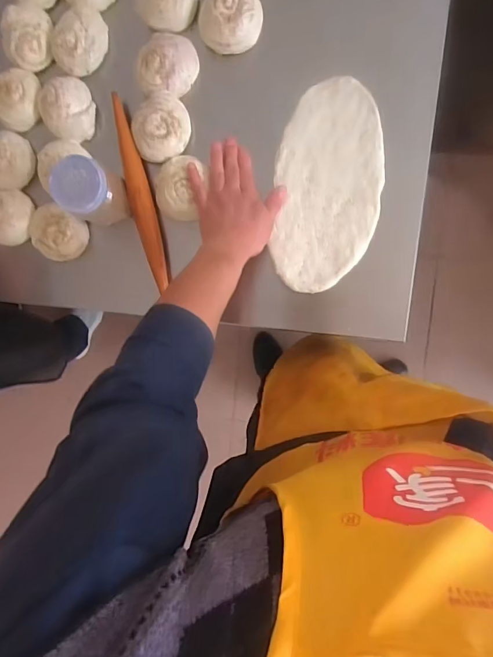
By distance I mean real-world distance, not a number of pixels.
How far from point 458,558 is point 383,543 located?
0.037m

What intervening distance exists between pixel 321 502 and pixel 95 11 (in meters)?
0.697

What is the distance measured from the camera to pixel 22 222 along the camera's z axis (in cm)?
63.8

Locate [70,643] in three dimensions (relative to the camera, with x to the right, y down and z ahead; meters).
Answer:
(-0.068, 0.121, 0.166)

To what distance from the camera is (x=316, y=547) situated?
230mm

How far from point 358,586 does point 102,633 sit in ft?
0.384

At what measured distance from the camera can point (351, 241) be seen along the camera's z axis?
23.37 inches

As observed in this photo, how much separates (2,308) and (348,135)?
816mm

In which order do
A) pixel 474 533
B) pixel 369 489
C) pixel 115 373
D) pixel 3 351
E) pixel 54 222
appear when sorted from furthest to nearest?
pixel 3 351 > pixel 54 222 > pixel 115 373 > pixel 369 489 > pixel 474 533

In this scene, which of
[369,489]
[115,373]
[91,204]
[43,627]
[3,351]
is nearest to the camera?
[43,627]

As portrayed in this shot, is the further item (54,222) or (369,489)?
(54,222)

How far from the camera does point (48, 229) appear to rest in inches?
24.50

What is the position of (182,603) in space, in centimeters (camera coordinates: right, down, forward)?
(-2.7, 11.7, 18.3)

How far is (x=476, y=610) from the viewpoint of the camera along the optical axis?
19.7 centimetres

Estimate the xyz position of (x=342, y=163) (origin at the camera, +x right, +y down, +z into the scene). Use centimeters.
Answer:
(13.2, -22.7, 59.1)

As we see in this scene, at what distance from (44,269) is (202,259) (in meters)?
0.499

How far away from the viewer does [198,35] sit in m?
0.596

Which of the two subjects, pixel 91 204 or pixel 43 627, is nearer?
pixel 43 627

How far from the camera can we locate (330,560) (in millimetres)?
222

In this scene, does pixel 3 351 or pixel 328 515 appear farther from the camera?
pixel 3 351

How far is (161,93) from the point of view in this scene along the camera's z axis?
58.7cm

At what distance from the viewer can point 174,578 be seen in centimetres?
19.4

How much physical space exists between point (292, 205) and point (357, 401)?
0.282 metres
